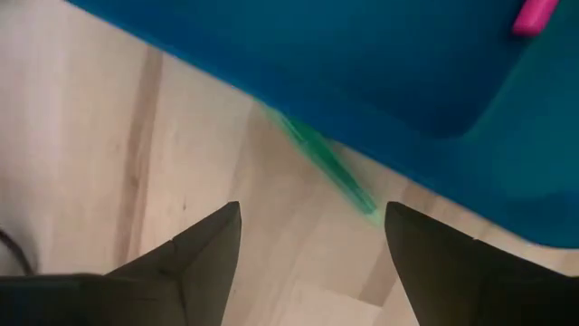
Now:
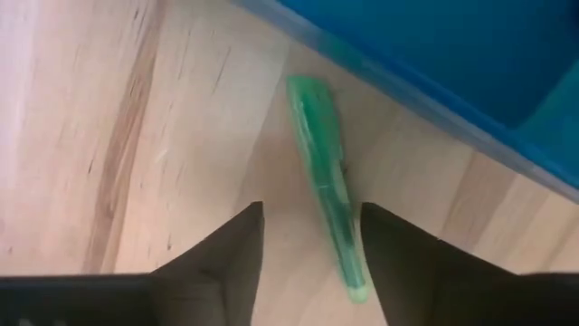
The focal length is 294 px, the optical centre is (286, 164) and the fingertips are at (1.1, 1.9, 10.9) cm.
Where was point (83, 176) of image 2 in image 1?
[112, 153]
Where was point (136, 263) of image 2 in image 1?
[159, 222]
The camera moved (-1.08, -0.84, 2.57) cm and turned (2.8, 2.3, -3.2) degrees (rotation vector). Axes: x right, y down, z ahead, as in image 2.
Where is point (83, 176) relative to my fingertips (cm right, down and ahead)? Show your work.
In image 1: (112, 153)
Lens distortion: small
Without the rotation = (112, 153) rotated by (-2.8, -2.3, 3.2) degrees = (96, 157)
Disparity in y = 157 - 176 = -19 px
Pixels from centre = 157 - 164 = -7 px
Depth = (focal length * move down - pixels from centre * move ahead) / disparity = (294 * (-0.84) - (-7) * 2.57) / (-19) = (-246.96 - (-17.99)) / (-19) = -228.97 / (-19) = 12.1 cm
Right of the camera = (x - centre x) * depth / focal length = (83 - 286) * 12.1 / 294 = -8.4 cm
Down from the camera = (y - centre y) * depth / focal length = (176 - 164) * 12.1 / 294 = 0.5 cm
Offset = (right, down, depth) - fingertips = (-8.4, 0.5, 12.1) - (1.1, 1.9, 10.9) = (-9.5, -1.4, 1.2) cm
Would closing now pinch that exact spot? no
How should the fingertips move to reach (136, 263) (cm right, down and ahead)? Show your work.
In image 1: (159, 222)
Lens distortion: small
Without the rotation = (159, 222) rotated by (-2.8, -2.3, 3.2) degrees = (140, 231)
Disparity in y = 231 - 263 = -32 px
Pixels from centre = 231 - 164 = 67 px
Depth = (focal length * move down - pixels from centre * move ahead) / disparity = (294 * (-0.84) - 67 * 2.57) / (-32) = (-246.96 - 172.19) / (-32) = -419.15 / (-32) = 13.1 cm
Right of the camera = (x - centre x) * depth / focal length = (136 - 286) * 13.1 / 294 = -6.7 cm
Down from the camera = (y - centre y) * depth / focal length = (263 - 164) * 13.1 / 294 = 4.4 cm
Offset = (right, down, depth) - fingertips = (-6.7, 4.4, 13.1) - (1.1, 1.9, 10.9) = (-7.8, 2.5, 2.2) cm
Would closing now pinch that exact spot? no
